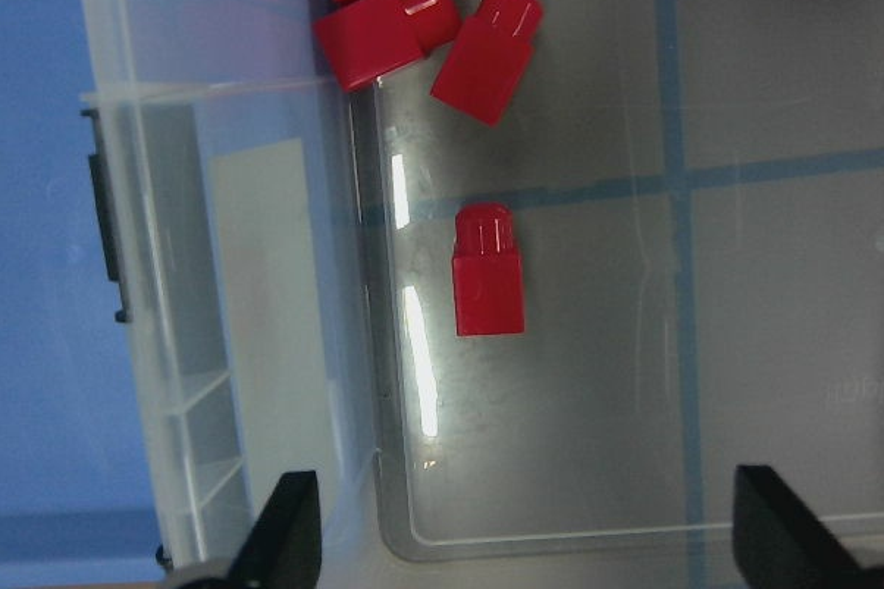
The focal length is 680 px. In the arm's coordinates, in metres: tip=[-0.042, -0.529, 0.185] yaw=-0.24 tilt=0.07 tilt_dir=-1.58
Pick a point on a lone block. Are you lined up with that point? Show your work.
Lone block: pixel (488, 270)
Spot straight below the gripper: (494, 309)
Error right in the image ≈ -0.002 m
Error up in the image ≈ 0.017 m
Image right, in the arm's axes = (cos(yaw), sin(yaw)) = (cos(-0.24), sin(-0.24)) = (0.971, -0.238)
Image up, in the arm's axes = (-sin(yaw), cos(yaw)) = (0.238, 0.971)
Move = error right * image right + error up * image up = -0.002 * (0.971, -0.238) + 0.017 * (0.238, 0.971) = (0.002, 0.017) m
Goal = tip + move = (-0.042, -0.529) + (0.002, 0.017) = (-0.040, -0.512) m
Distance to move = sqrt(0.002^2 + 0.017^2) = 0.017 m
Lined up (within 0.02 m)? 0.017 < 0.02, so yes
